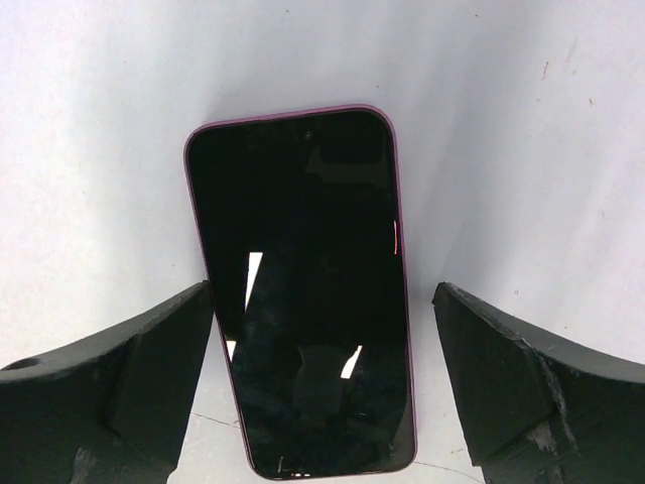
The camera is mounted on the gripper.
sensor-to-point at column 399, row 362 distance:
15.6cm.
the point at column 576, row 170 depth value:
14.0cm.
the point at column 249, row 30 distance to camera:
13.1cm.
